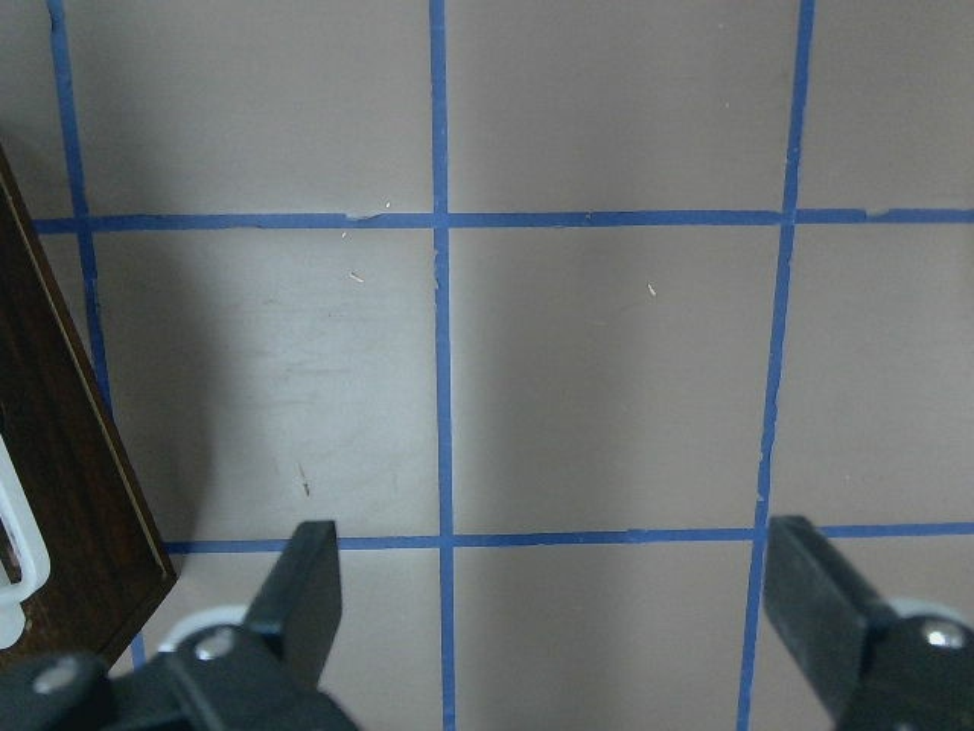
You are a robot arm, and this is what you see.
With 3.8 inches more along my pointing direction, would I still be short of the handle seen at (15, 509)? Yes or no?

Yes.

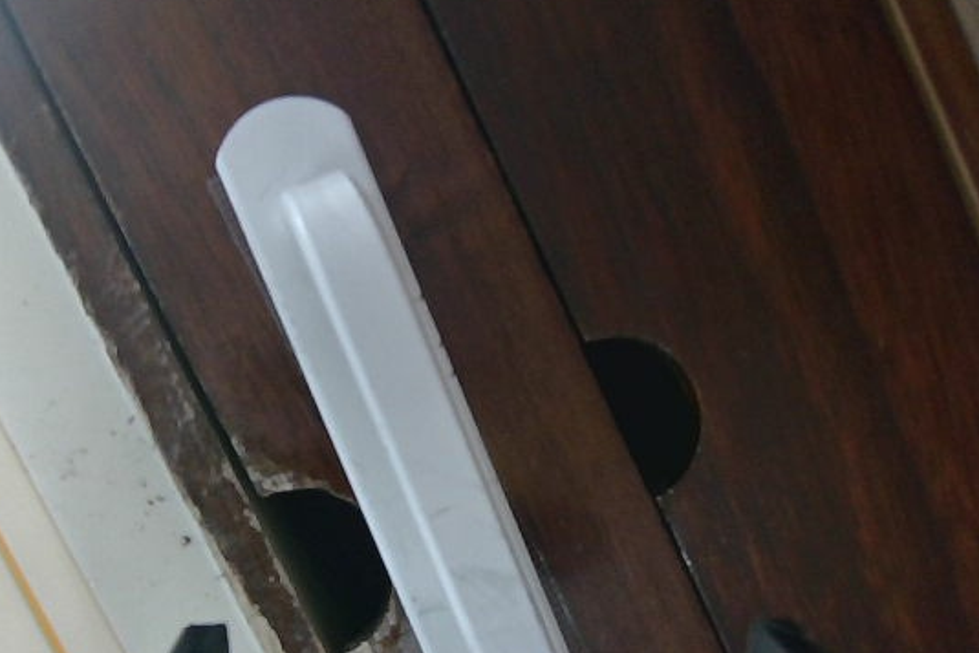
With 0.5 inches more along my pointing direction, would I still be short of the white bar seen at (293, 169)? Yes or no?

Yes.

